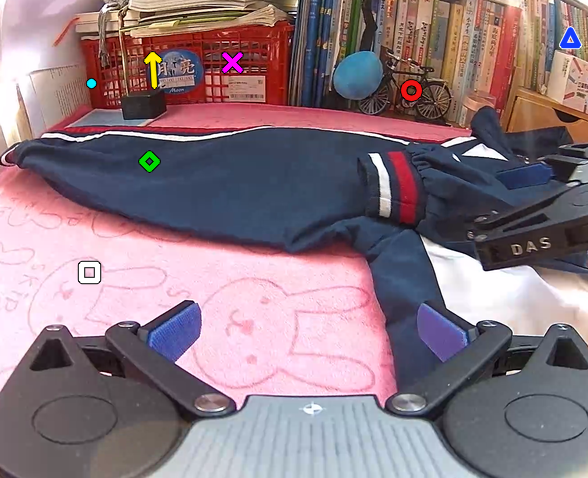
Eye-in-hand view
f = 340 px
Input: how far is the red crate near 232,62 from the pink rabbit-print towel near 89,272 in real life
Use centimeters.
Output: roughly 37.5 centimetres
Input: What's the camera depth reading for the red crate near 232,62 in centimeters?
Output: roughly 44.8 centimetres
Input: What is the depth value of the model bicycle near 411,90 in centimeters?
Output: roughly 47.7 centimetres
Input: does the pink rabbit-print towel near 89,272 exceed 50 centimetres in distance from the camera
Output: no
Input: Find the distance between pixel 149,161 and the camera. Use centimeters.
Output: roughly 32.7 centimetres
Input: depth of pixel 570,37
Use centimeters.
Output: roughly 37.9 centimetres
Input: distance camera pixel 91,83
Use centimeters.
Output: roughly 48.3 centimetres
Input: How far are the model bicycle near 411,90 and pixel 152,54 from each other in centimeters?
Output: roughly 42.4 centimetres
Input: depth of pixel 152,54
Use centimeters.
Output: roughly 45.0 centimetres
